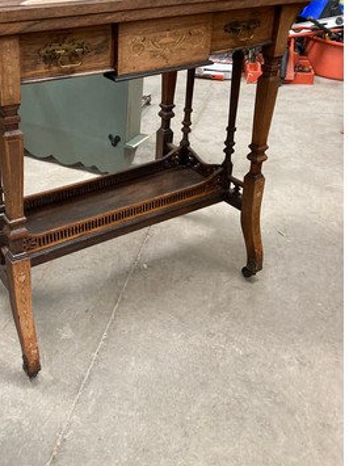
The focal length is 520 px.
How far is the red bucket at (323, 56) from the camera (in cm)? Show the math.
Opposite edges: (325, 37), (325, 78)
Actual span ~ 30.2 cm
Span in pixels = 78 - 37 = 41 px
Distance from the camera = focal length * actual span / span in pixels = 520 * 30.2 / 41 = 383.0 cm
